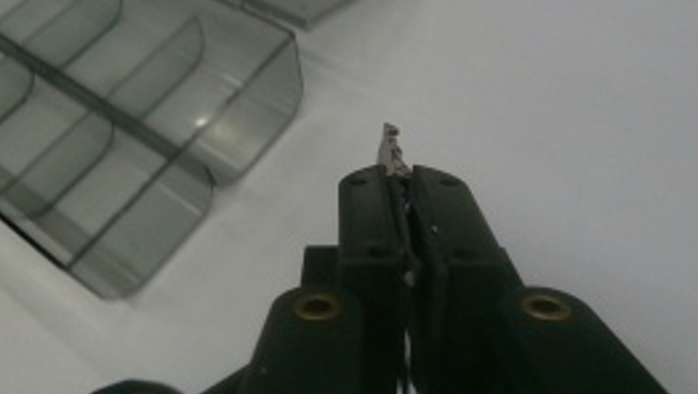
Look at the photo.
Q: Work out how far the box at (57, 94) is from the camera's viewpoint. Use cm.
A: 27.8
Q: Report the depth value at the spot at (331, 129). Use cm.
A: 25.9
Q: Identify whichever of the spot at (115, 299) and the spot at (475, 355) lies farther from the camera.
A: spot at (115, 299)
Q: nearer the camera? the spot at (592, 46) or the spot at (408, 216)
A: spot at (408, 216)
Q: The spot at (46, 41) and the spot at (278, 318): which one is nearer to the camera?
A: spot at (278, 318)
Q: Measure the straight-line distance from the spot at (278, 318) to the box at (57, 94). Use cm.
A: 25.5
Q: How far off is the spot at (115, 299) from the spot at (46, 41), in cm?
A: 15.4
